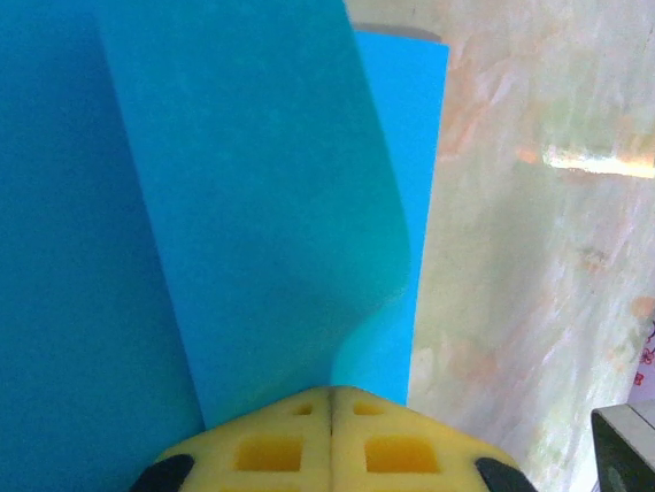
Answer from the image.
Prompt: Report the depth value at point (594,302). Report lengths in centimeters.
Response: 26.3 cm

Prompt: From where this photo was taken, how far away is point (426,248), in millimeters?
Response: 109 mm

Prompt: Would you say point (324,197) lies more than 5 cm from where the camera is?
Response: Yes

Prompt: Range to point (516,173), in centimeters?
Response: 13.5 cm

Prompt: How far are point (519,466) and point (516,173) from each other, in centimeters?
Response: 17.4 cm

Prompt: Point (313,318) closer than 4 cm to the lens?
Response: No

